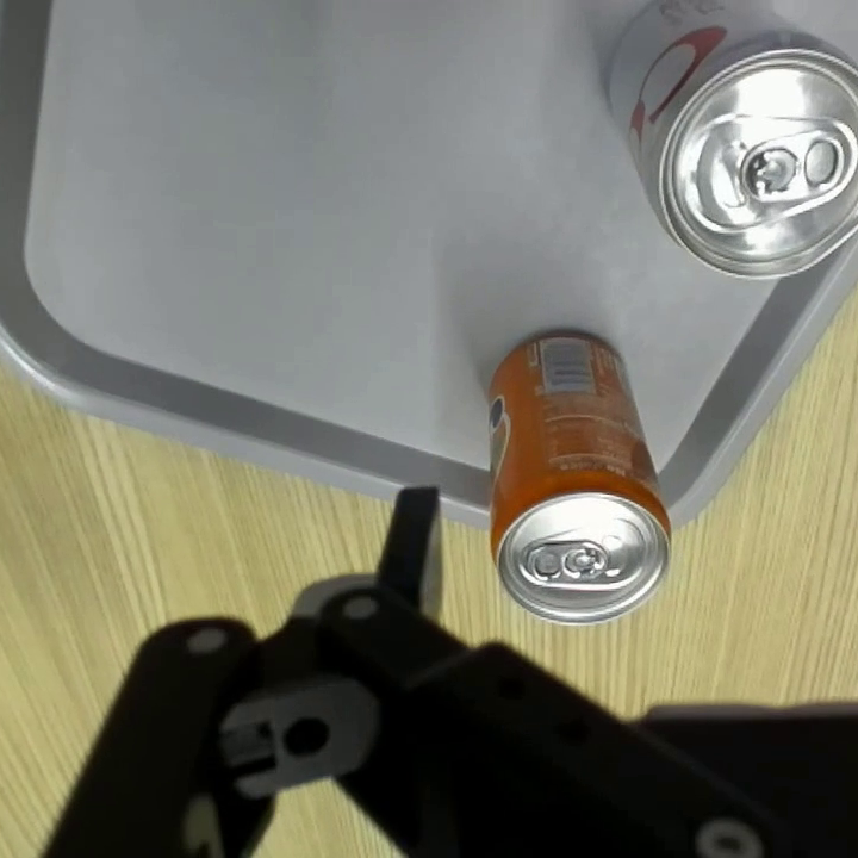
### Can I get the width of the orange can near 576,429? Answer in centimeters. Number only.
5.3

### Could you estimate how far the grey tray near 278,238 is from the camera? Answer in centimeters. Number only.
31.9

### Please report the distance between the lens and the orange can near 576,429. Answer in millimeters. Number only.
284

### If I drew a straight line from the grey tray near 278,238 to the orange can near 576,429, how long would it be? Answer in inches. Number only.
5.2

